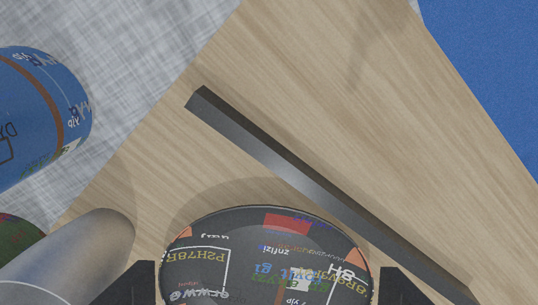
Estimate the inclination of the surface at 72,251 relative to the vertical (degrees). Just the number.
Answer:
6
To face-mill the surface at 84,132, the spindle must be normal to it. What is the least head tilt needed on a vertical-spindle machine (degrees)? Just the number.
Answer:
90
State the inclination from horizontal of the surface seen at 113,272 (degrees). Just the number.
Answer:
83
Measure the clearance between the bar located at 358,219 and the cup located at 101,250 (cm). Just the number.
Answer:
9.9
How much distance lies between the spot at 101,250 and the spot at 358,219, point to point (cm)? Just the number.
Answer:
15.7
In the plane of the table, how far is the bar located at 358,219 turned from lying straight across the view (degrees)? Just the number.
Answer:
39
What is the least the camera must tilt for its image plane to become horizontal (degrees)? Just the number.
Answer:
25
